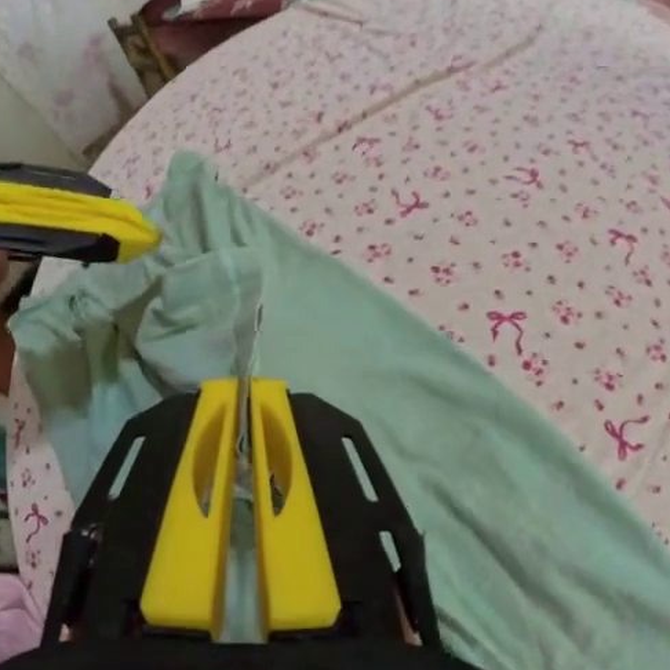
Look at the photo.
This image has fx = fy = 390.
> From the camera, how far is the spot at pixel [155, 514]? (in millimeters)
65
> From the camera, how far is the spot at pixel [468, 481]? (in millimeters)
191
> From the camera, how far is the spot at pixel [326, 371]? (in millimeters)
238
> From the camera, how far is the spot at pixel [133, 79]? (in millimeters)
1357
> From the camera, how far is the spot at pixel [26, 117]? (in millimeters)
1130
